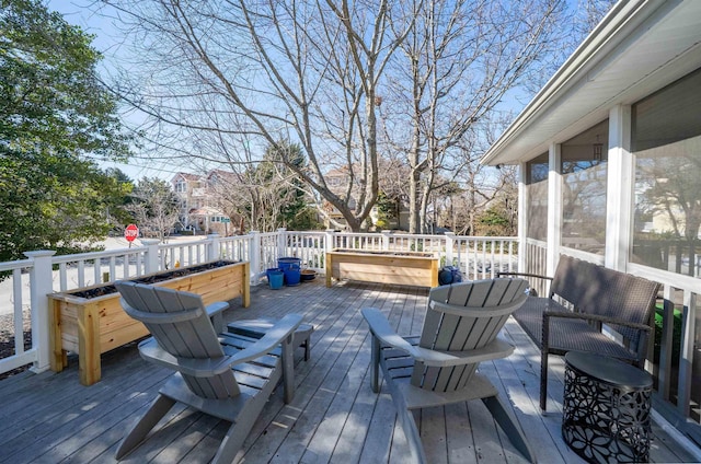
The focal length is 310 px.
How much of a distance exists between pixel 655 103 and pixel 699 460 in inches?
86.9

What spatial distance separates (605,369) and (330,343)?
84.4 inches

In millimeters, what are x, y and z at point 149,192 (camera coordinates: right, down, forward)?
(-7839, -1559, 12195)

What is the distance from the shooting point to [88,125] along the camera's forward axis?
18.7 ft

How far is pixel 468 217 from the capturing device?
14.9 metres

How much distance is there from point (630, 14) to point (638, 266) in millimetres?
1749

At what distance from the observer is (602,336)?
86.7 inches

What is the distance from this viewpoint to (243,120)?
23.9 ft

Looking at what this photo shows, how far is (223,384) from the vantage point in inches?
63.6

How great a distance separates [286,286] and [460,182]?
8684 mm

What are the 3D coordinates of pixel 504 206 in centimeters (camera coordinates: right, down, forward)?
(706, -118, 1435)

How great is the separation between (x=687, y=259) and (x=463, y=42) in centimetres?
786

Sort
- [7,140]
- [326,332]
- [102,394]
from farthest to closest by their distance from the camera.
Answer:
[7,140] → [326,332] → [102,394]

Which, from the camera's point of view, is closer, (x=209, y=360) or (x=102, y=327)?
(x=209, y=360)

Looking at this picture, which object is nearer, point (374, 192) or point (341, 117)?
point (374, 192)

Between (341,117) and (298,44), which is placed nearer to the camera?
(298,44)

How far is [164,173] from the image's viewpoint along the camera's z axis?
6434 mm

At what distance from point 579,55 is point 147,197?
1323 centimetres

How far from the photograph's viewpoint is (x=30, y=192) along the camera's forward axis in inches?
189

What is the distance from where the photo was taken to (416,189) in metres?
10.3

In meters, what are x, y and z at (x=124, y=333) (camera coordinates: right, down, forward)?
(-1.88, 0.84, 2.60)

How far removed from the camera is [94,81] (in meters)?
5.21

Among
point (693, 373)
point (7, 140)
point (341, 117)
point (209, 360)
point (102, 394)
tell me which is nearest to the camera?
point (209, 360)
